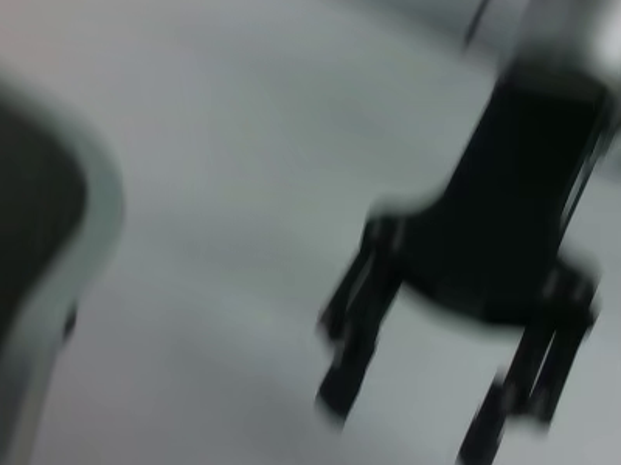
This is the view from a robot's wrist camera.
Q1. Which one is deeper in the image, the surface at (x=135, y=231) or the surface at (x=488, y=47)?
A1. surface at (x=488, y=47)

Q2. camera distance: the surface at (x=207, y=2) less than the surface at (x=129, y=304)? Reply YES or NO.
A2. NO

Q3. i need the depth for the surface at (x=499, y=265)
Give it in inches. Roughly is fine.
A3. 12

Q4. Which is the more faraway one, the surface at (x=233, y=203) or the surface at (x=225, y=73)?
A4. surface at (x=225, y=73)

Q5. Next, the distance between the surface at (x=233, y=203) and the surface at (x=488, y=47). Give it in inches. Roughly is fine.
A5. 13

